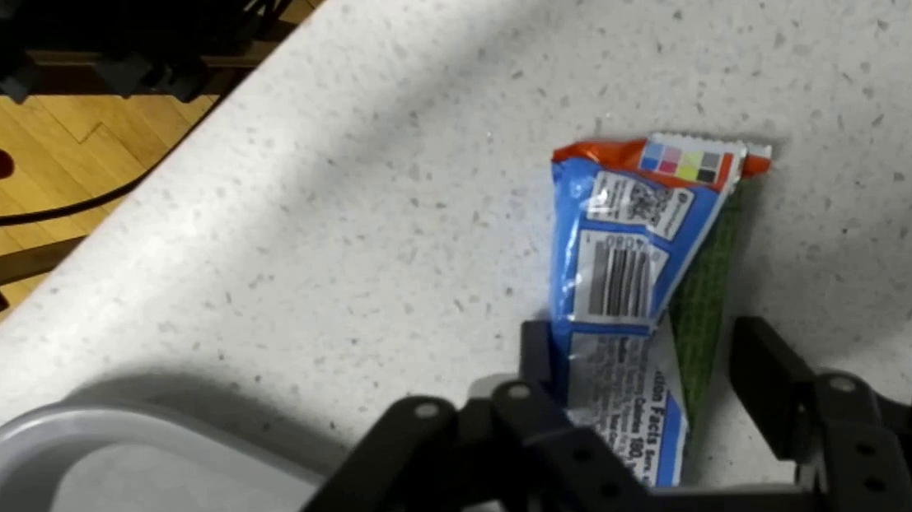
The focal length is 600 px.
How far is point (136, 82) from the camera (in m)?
0.266
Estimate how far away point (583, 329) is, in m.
0.152
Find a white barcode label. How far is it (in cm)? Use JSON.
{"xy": [619, 258], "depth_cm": 14.6}
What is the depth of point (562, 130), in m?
0.153
